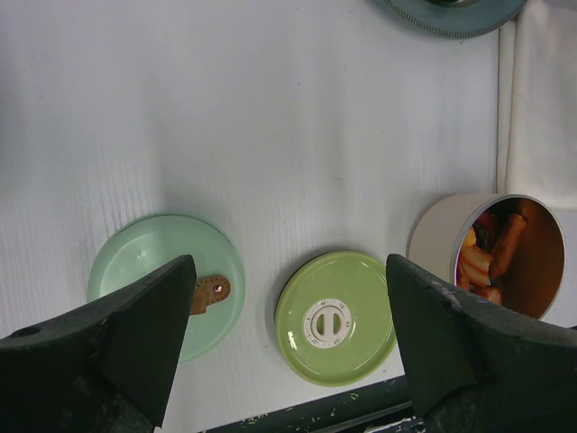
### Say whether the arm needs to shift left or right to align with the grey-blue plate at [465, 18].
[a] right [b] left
a

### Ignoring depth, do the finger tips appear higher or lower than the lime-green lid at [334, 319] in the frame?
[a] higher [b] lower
a

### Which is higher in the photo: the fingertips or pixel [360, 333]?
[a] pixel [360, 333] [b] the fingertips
b

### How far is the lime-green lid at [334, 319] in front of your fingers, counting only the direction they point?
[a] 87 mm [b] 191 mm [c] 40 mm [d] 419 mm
c

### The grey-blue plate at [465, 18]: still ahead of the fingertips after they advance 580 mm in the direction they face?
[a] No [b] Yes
a

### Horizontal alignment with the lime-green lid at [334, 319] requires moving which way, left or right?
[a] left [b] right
b

